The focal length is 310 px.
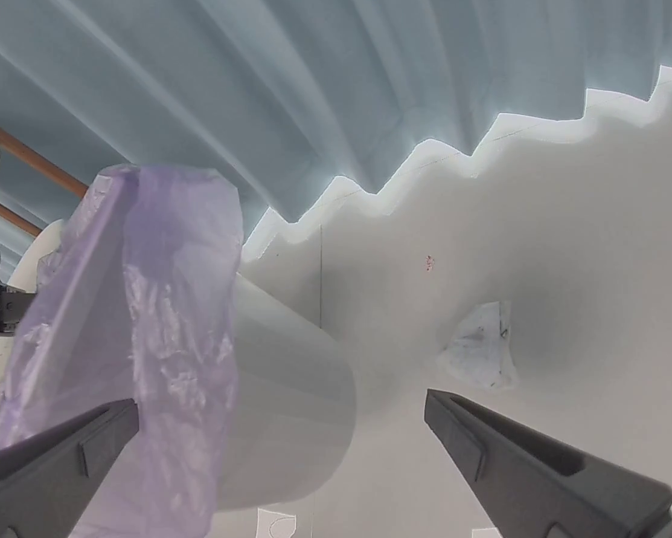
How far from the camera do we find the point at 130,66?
1.216 ft

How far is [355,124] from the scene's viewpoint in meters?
0.539

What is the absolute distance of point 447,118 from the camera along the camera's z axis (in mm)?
556

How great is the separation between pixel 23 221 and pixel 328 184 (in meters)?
0.812

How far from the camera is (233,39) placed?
44.0 cm

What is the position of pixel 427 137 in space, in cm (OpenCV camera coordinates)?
(20.9, -28.5, 65.3)

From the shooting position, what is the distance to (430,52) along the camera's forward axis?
44.1cm

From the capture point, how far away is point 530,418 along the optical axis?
0.375m

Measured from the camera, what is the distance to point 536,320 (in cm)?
43.3

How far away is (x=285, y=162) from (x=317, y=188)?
111mm

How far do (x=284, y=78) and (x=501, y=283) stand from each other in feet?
1.619

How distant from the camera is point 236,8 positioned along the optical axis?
0.349 meters

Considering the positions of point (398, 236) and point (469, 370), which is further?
point (398, 236)

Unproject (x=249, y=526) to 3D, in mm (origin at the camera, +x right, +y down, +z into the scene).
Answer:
(-135, 462, 451)

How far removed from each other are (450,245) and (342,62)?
1.207 feet

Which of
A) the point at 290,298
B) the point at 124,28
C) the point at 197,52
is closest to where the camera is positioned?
the point at 124,28

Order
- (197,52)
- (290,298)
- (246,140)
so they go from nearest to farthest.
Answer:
(197,52)
(246,140)
(290,298)

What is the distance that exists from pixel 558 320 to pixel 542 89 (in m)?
0.415

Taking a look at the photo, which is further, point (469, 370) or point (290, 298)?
point (290, 298)

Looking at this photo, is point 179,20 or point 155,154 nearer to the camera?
point 179,20

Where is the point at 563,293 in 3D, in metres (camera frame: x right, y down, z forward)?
(0.347, 0.040, 0.428)

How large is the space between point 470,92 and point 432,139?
15.6 centimetres

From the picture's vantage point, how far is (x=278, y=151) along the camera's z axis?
61.3cm
